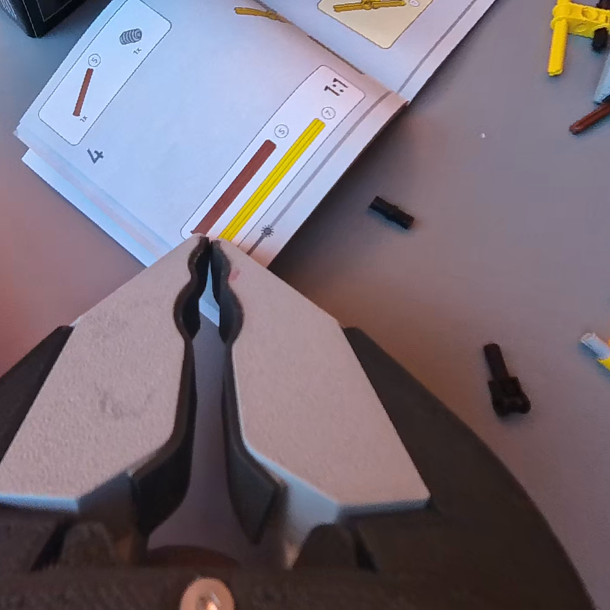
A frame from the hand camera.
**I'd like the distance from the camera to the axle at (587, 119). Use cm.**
The depth is 20.8cm.

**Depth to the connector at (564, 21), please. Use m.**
That's 0.215m.

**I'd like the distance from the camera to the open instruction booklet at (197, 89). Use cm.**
15.0cm or so.

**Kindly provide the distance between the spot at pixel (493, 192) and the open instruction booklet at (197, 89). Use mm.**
Roughly 119mm.

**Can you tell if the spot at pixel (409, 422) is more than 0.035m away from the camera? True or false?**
true

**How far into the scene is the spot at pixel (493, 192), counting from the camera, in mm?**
The camera is 197mm from the spot at pixel (493, 192).

